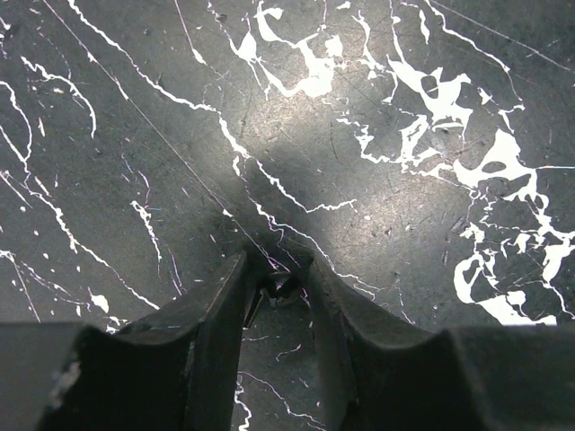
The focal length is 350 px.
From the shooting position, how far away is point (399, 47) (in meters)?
0.137

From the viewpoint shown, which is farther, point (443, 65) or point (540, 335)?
point (443, 65)

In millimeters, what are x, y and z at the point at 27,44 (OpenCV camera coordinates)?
(-100, -68, 137)

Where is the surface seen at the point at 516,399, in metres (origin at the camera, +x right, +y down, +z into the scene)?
(0.020, 0.015, 0.029)

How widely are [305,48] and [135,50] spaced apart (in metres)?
0.067

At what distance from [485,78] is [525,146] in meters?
0.033

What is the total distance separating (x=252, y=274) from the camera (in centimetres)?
15.2

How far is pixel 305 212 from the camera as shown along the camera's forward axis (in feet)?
0.484

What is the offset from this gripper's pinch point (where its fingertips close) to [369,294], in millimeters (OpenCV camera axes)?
(40, 15, 4)

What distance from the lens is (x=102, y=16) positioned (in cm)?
13.5

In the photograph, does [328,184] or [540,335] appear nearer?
[540,335]

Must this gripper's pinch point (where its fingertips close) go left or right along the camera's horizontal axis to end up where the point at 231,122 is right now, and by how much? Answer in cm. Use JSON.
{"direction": "left", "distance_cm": 1.8}

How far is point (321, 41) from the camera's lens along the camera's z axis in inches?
5.38

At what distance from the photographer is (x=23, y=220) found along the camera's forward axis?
0.487 ft

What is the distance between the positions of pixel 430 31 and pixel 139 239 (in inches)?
5.69

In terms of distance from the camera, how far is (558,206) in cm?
14.7

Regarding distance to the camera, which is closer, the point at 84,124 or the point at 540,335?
the point at 540,335

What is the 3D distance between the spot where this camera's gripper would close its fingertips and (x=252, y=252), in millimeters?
11

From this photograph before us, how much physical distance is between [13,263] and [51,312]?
0.026m

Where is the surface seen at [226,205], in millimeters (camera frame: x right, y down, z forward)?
(-23, -5, 147)

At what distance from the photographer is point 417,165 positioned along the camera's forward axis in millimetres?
144

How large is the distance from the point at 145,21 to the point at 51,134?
0.194 feet

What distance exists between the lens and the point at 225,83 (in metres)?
0.139

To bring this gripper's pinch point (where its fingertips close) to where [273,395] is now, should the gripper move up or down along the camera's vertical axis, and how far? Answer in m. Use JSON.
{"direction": "down", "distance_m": 0.063}

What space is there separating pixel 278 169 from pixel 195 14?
67 mm
